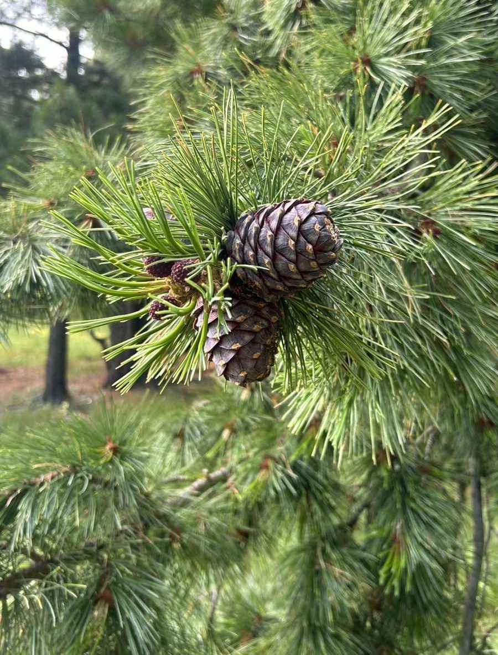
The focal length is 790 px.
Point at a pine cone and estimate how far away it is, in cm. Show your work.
Position in the image: (284, 247)
Endpoints: (237, 271), (335, 226)
Size in the image = sqrt((335 - 237)^2 + (271 - 226)^2) = 108 px
Physical size: about 7.3 cm
Depth = focal length * physical size / size in the image = 790 * 7.3 / 108 = 53.4 cm
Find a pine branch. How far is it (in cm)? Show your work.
Position in the image: (201, 486)
Endpoints: (172, 504), (229, 469)
Size in the image = sqrt((229 - 172)^2 + (504 - 469)^2) = 67 px
Physical size: about 7.3 cm
Depth = focal length * physical size / size in the image = 790 * 7.3 / 67 = 86.1 cm
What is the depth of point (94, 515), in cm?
70.6
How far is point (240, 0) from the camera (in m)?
0.812
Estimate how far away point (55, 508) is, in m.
0.687
